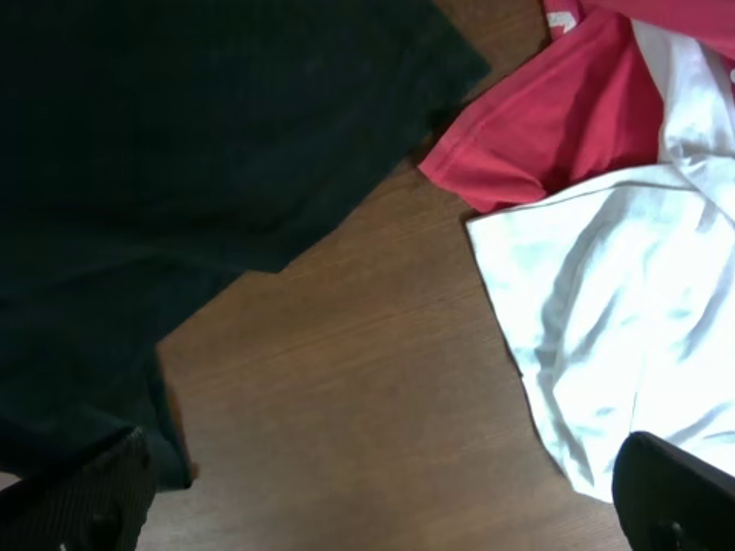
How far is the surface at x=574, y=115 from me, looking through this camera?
The surface at x=574, y=115 has a depth from the camera of 11.3 inches.
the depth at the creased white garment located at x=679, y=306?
The creased white garment located at x=679, y=306 is at a depth of 11.6 inches.
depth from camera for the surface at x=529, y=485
The surface at x=529, y=485 has a depth from the camera of 13.4 inches.
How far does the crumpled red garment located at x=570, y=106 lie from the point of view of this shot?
The estimated depth of the crumpled red garment located at x=570, y=106 from the camera is 11.3 inches.
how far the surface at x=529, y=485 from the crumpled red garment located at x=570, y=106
Taking depth into account, the surface at x=529, y=485 and the crumpled red garment located at x=570, y=106 are 9.9 inches apart.
